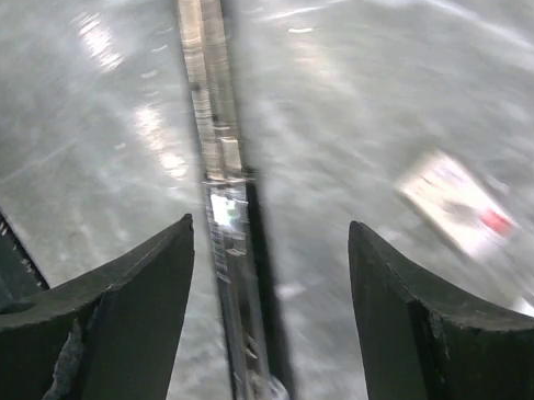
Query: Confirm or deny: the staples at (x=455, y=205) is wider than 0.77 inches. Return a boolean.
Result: true
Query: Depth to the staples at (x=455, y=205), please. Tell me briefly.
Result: The camera sees the staples at (x=455, y=205) at a depth of 23.1 centimeters.
